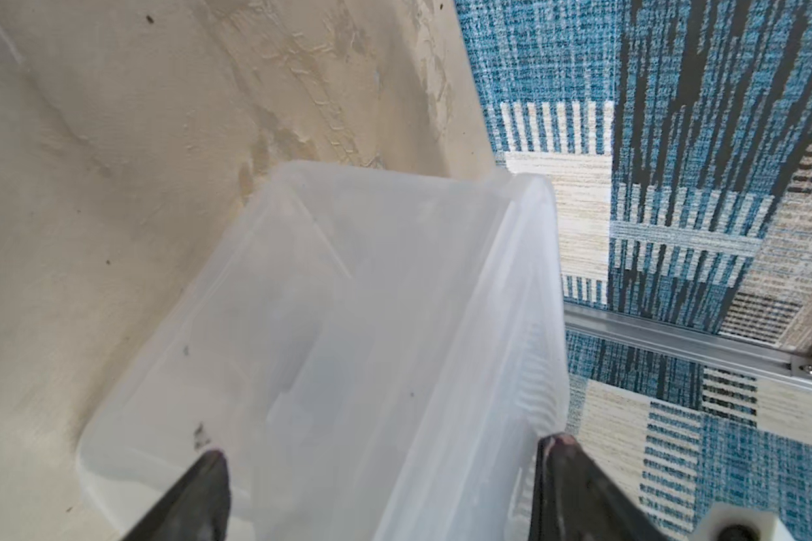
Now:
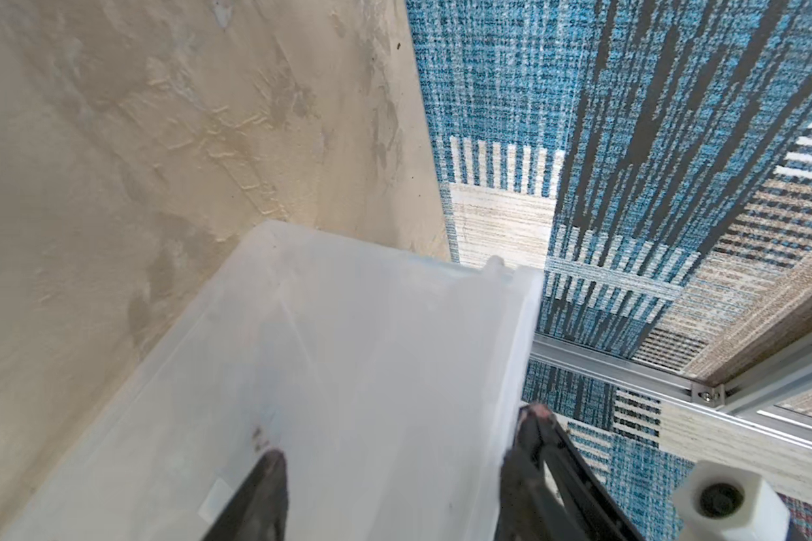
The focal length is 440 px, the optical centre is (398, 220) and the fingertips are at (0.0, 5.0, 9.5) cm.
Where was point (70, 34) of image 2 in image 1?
out of view
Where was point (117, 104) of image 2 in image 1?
[229, 17]
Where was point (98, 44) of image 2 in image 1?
out of view
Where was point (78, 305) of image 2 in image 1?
[207, 160]
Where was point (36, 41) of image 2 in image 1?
out of view
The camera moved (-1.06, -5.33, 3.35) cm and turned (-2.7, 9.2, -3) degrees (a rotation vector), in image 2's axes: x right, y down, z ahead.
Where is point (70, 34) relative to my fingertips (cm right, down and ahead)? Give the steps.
Same point in image 1: out of view, so can't triangulate
Depth by eye: about 10.0 cm
Right of the camera: about -7.5 cm
Down from the camera: about -4.0 cm
From the fingertips = (right, down, depth) - fingertips = (-7.5, -4.0, 10.0) - (0.0, 5.0, 9.5) = (-7.5, -9.0, 0.5) cm
Between the fingers? no
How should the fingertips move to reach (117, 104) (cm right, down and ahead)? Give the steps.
Same point in image 1: (229, 17)
Lens distortion: small
Without the rotation = (229, 17) rotated by (2.7, -9.2, 3) degrees = (149, -38)
Disparity in y = -38 - 104 = -142 px
Pixels from centre = -38 - 220 = -258 px
Depth = (focal length * move down - pixels from centre * move ahead) / disparity = (440 * (-5.33) - (-258) * 3.35) / (-142) = (-2345.2 - (-864.3)) / (-142) = -1480.9 / (-142) = 10.4 cm
Right of the camera: about -6.6 cm
Down from the camera: about -2.6 cm
From the fingertips = (right, down, depth) - fingertips = (-6.6, -2.6, 10.4) - (0.0, 5.0, 9.5) = (-6.6, -7.6, 0.9) cm
Between the fingers? no
